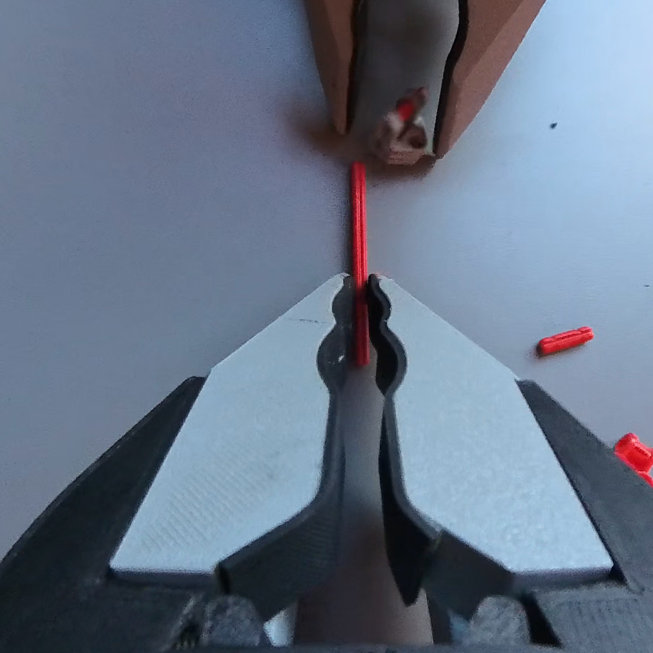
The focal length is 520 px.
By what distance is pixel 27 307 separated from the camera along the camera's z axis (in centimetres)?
15.7

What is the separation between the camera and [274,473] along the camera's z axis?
0.254 feet

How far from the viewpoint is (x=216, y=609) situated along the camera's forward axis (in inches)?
2.38

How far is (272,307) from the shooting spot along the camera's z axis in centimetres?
15.5

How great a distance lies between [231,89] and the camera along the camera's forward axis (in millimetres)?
173

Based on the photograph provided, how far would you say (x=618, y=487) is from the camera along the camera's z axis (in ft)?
0.24

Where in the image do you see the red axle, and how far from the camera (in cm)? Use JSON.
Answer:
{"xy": [358, 221], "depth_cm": 15.6}
